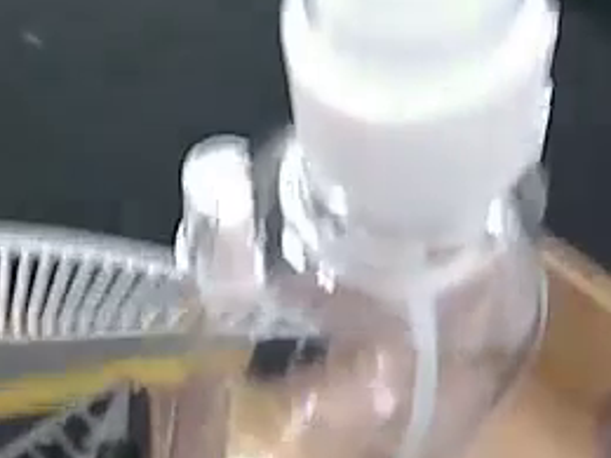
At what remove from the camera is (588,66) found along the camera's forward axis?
0.462 meters

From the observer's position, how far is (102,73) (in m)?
0.418

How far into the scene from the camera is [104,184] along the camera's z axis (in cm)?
38.2

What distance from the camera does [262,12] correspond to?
45.5cm

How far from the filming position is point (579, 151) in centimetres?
43.0

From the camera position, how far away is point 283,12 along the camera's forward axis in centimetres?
45.7

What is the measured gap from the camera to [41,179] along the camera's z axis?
14.93 inches

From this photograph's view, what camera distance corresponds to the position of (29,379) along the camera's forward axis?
0.550ft
